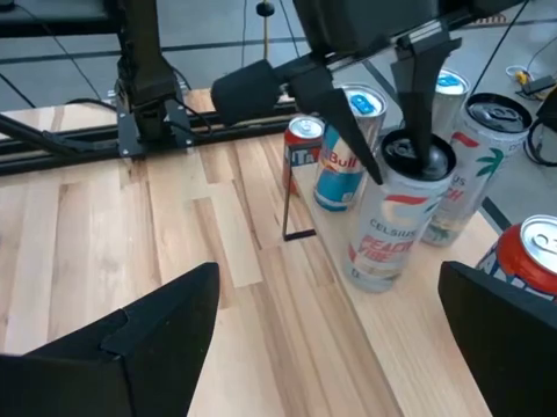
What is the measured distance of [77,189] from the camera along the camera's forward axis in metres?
0.62

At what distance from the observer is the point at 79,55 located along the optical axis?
7.908 feet

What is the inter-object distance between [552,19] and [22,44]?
13.888 ft

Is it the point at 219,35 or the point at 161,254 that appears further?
the point at 219,35

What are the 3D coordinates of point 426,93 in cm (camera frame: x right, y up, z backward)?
(9.0, 7.0, -22.3)

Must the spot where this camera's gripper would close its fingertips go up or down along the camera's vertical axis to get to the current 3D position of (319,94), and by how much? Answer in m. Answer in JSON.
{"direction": "up", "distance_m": 0.085}

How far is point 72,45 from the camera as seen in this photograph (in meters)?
2.48

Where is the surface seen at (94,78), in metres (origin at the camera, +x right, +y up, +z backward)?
(-1.075, 0.765, -2.251)

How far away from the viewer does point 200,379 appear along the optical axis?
0.44m

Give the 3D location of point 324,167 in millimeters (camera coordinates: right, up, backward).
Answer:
(47, 42, -382)

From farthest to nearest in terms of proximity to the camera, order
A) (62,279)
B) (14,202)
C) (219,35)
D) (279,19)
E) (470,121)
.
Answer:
(279,19) > (219,35) > (14,202) > (62,279) > (470,121)

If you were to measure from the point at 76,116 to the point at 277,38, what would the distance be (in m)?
2.29

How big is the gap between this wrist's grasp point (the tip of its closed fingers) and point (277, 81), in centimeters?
14.2

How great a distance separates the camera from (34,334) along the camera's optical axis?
0.47 meters

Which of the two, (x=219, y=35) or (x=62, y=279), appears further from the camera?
(x=219, y=35)

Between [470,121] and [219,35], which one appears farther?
[219,35]

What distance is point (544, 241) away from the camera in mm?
255

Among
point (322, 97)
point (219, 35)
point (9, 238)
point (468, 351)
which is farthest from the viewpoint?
point (219, 35)

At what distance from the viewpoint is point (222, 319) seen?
0.49 metres

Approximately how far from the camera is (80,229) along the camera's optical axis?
57.1cm

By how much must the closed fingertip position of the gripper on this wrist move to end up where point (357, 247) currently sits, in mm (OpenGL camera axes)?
(53, -14, -214)

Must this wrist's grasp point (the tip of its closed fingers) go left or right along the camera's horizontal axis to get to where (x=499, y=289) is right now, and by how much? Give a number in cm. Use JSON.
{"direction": "right", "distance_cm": 3.4}

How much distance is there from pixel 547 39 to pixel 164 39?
3.03 m

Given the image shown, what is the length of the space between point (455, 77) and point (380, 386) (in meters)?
0.36

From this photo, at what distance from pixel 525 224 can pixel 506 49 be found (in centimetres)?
326.3

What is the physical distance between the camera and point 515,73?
2.53 metres

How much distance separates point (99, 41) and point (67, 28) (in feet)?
6.22
